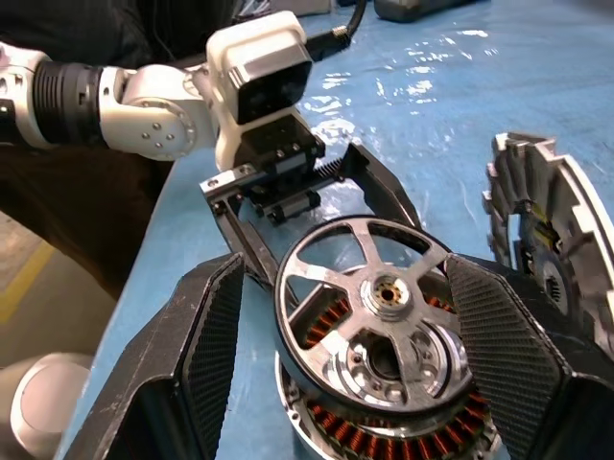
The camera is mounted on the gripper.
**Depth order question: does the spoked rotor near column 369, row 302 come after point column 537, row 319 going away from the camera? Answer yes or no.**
Yes

